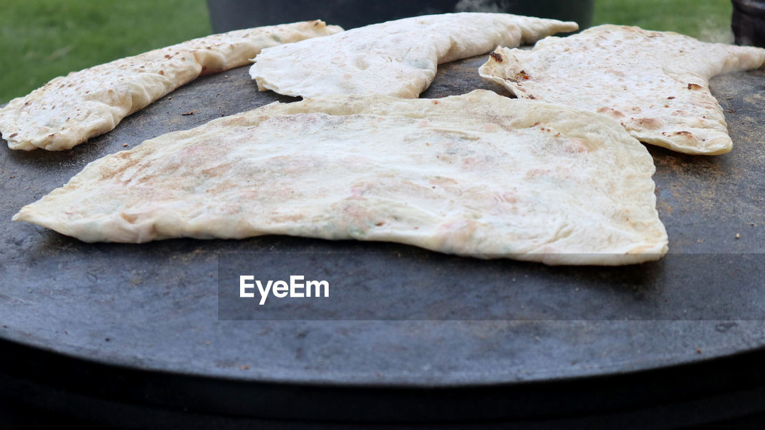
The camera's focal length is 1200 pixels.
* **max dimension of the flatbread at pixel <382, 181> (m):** 0.390
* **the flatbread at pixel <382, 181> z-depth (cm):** 72.7
